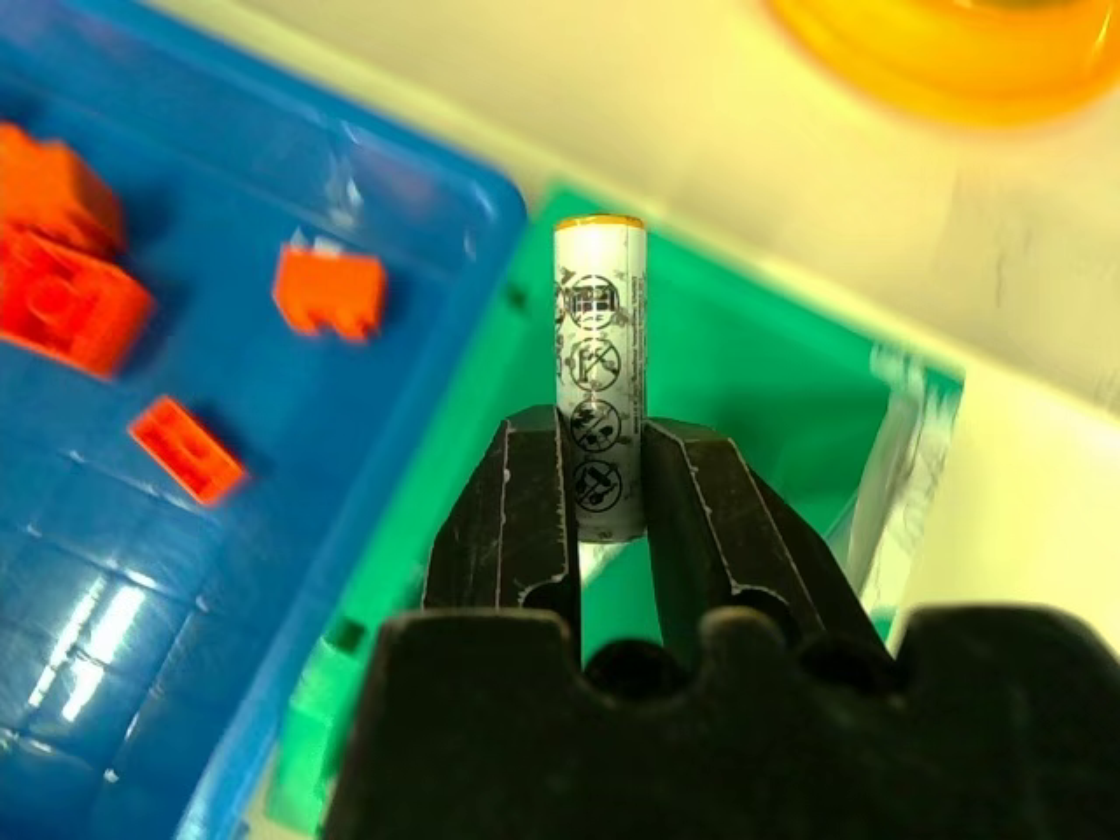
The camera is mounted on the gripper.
Give your best guess for how wide the battery is. [millimeters] Answer: 13mm
The battery — real length, in millimeters? Answer: 49mm
